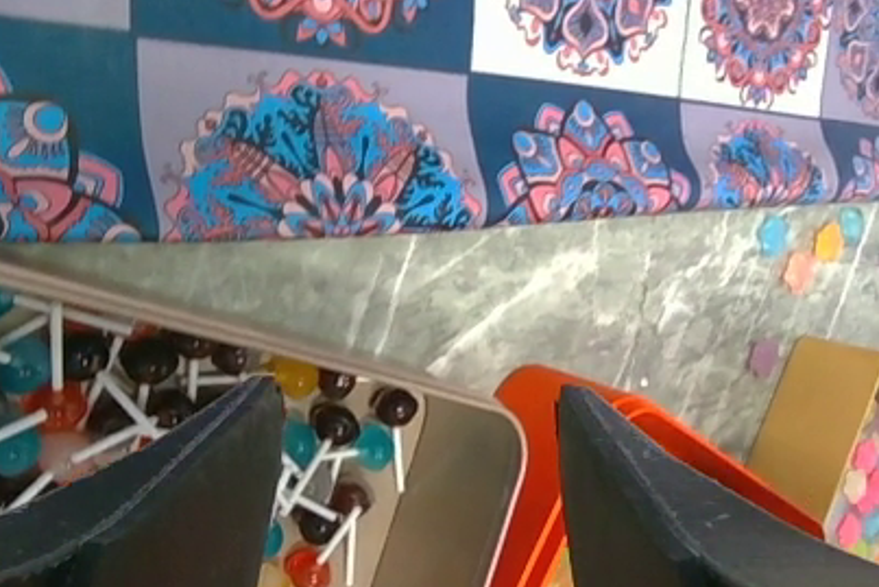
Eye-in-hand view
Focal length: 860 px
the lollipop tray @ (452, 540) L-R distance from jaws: 5 millimeters right
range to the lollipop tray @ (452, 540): 285 millimeters
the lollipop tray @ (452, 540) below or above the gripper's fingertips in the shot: below
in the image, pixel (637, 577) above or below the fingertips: below
